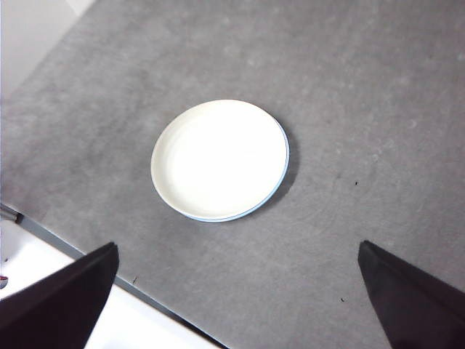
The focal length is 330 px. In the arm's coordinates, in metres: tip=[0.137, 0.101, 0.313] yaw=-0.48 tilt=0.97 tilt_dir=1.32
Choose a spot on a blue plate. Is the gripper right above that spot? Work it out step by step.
Blue plate: pixel (283, 154)
Going straight down, the gripper lands at: (320, 338)
Gap right in the image ≈ -0.019 m
Gap up in the image ≈ 0.230 m
Image right, in the arm's axes = (cos(yaw), sin(yaw)) = (cos(-0.48), sin(-0.48)) = (0.887, -0.462)
Image up, in the arm's axes = (-sin(yaw), cos(yaw)) = (0.462, 0.887)
Move = gap right * image right + gap up * image up = -0.019 * (0.887, -0.462) + 0.230 * (0.462, 0.887) = (0.089, 0.213) m
Target = tip + move = (0.137, 0.101) + (0.089, 0.213) = (0.226, 0.314) m
Length of the move = sqrt(0.089^2 + 0.213^2) = 0.231 m
Lined up (within 0.02 m)? 0.231 >= 0.02, so no
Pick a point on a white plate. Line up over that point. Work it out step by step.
White plate: pixel (219, 159)
Going straight down, the gripper lands at: (320, 338)
Gap right in the image ≈ -0.119 m
Gap up in the image ≈ 0.244 m
Image right, in the arm's axes = (cos(yaw), sin(yaw)) = (cos(-0.48), sin(-0.48)) = (0.887, -0.462)
Image up, in the arm's axes = (-sin(yaw), cos(yaw)) = (0.462, 0.887)
Move = gap right * image right + gap up * image up = -0.119 * (0.887, -0.462) + 0.244 * (0.462, 0.887) = (0.007, 0.271) m
Target = tip + move = (0.137, 0.101) + (0.007, 0.271) = (0.144, 0.372) m
Length of the move = sqrt(0.007^2 + 0.271^2) = 0.271 m
Already lined up (within 0.02 m)? 0.271 >= 0.02, so no
